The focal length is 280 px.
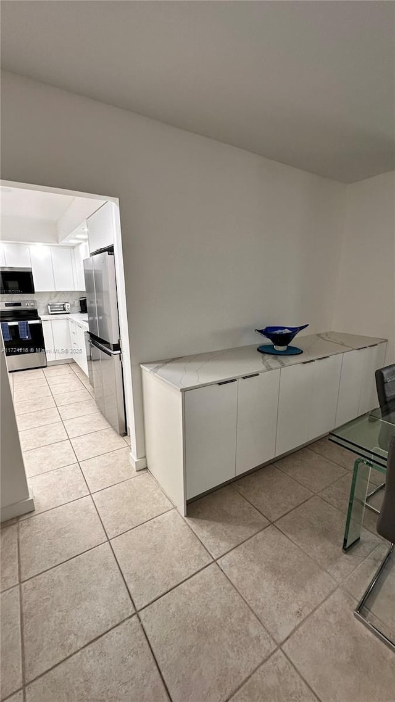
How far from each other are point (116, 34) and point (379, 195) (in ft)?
9.13

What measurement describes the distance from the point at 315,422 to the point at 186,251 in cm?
183

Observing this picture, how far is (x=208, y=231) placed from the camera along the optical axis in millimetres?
2252

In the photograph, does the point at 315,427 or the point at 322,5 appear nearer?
the point at 322,5

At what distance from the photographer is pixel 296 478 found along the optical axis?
2.24 metres

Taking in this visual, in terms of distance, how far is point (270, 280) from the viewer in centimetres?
274

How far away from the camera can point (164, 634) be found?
4.07ft

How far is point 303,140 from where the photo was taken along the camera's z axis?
2145mm

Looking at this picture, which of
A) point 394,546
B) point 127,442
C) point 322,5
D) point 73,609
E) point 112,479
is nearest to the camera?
point 322,5

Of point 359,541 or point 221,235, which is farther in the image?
point 221,235

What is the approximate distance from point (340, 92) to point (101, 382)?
293 cm

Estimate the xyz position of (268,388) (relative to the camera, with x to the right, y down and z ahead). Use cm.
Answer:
(52, 28, 207)

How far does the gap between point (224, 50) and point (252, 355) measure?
1816mm

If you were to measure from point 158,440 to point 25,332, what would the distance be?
12.5ft

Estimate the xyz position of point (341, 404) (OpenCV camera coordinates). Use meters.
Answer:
(1.38, 0.52, 2.73)

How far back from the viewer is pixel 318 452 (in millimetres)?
2598

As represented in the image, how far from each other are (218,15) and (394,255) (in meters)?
2.59

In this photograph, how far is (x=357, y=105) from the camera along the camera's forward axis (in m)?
1.72

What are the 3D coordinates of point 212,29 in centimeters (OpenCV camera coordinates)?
(6, -135, 119)

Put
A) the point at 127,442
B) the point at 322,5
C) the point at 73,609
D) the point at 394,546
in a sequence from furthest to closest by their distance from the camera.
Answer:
the point at 127,442 > the point at 394,546 > the point at 73,609 > the point at 322,5

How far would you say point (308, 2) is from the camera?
1.07 m

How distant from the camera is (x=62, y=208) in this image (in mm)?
3857
